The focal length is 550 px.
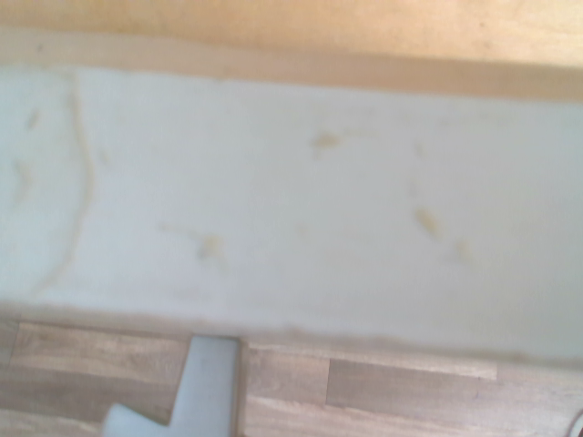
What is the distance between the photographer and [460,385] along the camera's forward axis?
0.827 metres

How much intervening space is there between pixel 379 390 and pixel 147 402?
0.351m

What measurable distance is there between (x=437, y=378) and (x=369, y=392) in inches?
4.10

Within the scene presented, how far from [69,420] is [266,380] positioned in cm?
30.5

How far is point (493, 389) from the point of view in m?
0.823

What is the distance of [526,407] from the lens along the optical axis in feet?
2.675

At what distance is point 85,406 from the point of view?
2.788ft

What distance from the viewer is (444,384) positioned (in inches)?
32.61

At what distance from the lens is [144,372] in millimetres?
855

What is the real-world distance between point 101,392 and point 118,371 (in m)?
0.039

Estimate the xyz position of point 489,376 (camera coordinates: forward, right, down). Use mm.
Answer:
(828, 293, 241)

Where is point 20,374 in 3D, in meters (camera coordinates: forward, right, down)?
(0.866, -0.423, 0.249)

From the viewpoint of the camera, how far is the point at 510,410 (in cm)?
81.6

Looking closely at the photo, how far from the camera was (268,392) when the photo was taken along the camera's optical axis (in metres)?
0.839

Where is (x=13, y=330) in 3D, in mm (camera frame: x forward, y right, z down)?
(882, -442, 183)

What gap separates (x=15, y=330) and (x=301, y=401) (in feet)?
1.522

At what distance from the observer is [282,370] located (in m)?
0.845

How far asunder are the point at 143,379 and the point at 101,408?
7.5cm
